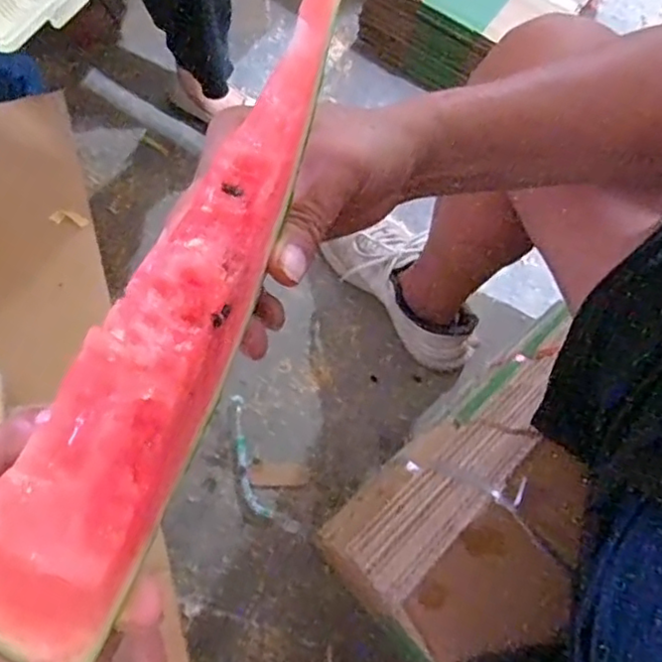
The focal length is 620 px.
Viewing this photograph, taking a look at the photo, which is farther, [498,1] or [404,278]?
[498,1]

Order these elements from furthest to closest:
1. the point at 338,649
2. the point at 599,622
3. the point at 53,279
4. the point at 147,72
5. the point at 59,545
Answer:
the point at 147,72 → the point at 338,649 → the point at 53,279 → the point at 599,622 → the point at 59,545

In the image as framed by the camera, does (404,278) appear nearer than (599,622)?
No

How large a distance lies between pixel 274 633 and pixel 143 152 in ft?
2.169

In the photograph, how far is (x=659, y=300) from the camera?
0.437 metres

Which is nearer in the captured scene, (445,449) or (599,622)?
(599,622)

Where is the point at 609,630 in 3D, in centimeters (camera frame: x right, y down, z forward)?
(17.0, 18.3, 45.0)

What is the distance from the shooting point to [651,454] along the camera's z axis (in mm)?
456

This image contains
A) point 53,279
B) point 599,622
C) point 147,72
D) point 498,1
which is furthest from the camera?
point 147,72

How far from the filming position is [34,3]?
42.7cm

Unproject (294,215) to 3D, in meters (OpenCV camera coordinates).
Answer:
(-0.016, -0.047, 0.248)

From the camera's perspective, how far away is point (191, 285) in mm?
168

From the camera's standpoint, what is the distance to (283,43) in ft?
3.249

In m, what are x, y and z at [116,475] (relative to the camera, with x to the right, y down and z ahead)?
(-0.055, 0.036, 0.158)

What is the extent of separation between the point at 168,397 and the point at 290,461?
675 millimetres

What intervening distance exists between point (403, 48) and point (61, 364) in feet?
2.290

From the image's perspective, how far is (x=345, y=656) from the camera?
0.780 meters

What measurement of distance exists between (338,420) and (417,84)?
550 millimetres

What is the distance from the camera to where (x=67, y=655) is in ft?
0.521

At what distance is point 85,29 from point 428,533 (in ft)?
2.785

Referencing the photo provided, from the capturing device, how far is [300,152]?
23.9 cm

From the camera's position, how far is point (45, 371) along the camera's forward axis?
0.648 metres

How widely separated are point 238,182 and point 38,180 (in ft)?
2.025
